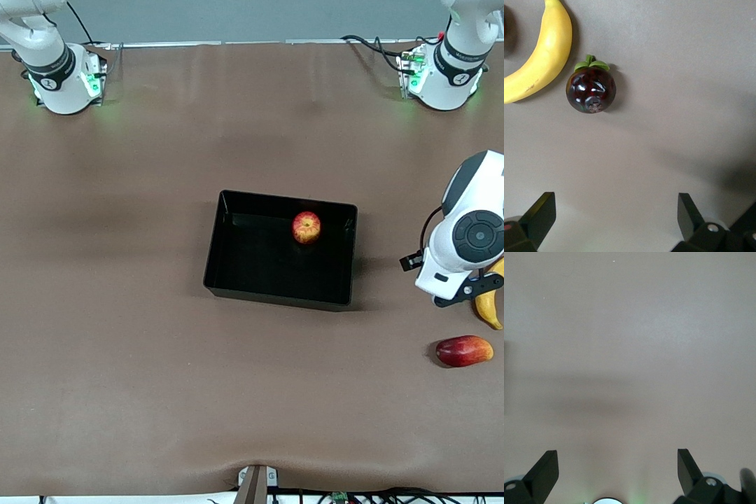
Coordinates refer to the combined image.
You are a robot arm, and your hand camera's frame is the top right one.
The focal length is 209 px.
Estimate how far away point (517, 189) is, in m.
0.411
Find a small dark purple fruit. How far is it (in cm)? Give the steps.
Location: (590, 89)
Edge pixels: (566, 92), (615, 87)
Size in the image = sqrt((615 - 566)^2 + (92 - 87)^2) = 49 px
True size: about 5.9 cm
Depth = focal length * true size / size in the image = 209 * 5.9 / 49 = 25.2 cm
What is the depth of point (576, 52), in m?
0.282
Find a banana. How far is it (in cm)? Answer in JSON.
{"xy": [537, 61], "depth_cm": 26.1}
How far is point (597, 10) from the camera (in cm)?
25.5
